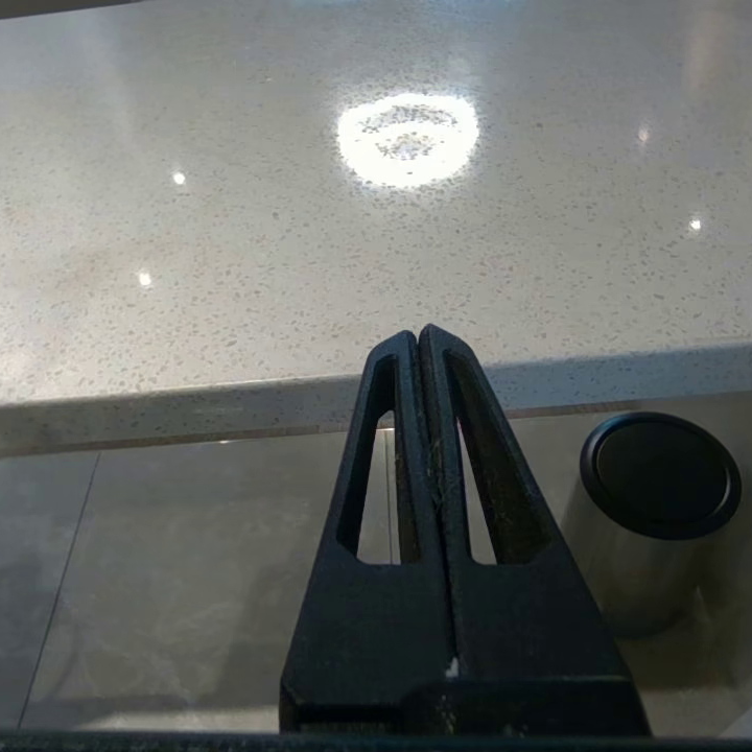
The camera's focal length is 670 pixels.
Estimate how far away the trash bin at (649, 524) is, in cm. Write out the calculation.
Real size ≈ 16.5 cm
Edge pixels: (588, 525), (724, 523)
Size in the image = √((724 - 588)² + (525 - 523)²) = 136 px
Depth = focal length · real size / size in the image = 670 · 16.5 / 136 = 81.3 cm
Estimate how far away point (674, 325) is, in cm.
34.0
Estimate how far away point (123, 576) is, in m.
1.182
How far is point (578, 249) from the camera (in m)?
0.385
